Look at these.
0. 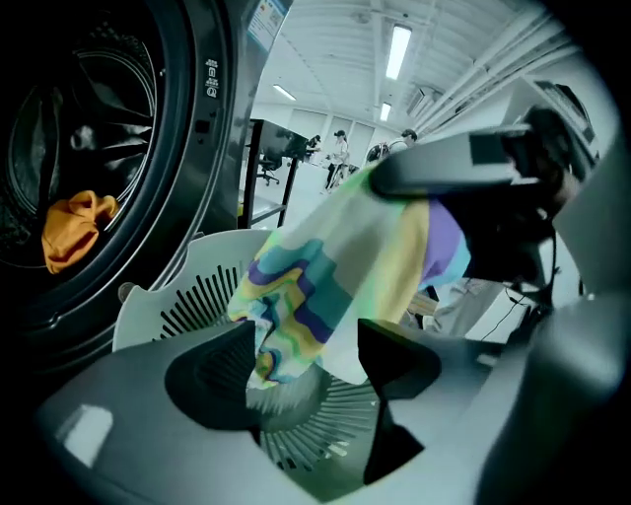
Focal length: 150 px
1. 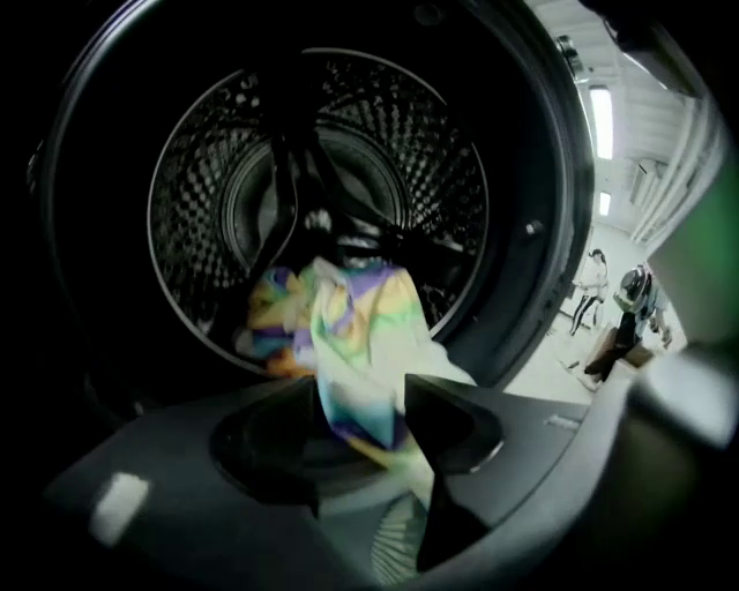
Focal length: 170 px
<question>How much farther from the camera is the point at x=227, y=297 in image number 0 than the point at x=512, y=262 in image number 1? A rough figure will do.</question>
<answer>136 millimeters</answer>
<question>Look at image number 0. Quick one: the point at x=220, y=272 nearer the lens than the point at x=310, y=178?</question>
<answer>Yep</answer>
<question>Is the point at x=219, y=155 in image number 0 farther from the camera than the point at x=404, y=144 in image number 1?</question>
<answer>Nope</answer>
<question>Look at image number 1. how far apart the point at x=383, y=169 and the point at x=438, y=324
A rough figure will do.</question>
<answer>437 millimeters</answer>
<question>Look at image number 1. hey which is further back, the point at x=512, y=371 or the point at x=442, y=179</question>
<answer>The point at x=442, y=179</answer>
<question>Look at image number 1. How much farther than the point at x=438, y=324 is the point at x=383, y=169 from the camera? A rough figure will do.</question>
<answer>192 millimeters</answer>
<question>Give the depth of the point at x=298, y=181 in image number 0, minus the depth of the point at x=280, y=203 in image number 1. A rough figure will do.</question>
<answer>2667 millimeters</answer>
